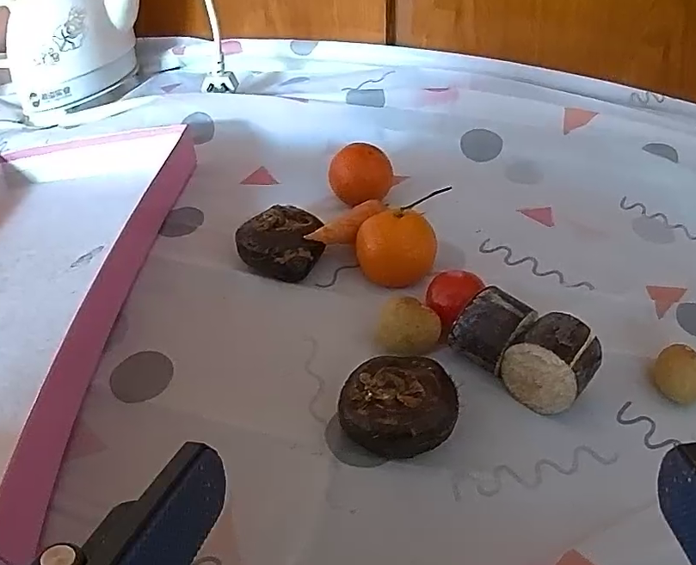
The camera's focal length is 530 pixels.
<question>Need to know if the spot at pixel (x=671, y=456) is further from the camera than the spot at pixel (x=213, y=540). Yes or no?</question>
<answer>No</answer>
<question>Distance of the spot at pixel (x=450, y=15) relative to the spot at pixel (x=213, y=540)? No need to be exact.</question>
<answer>476 mm</answer>
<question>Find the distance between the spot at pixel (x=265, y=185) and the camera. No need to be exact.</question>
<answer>344 mm</answer>
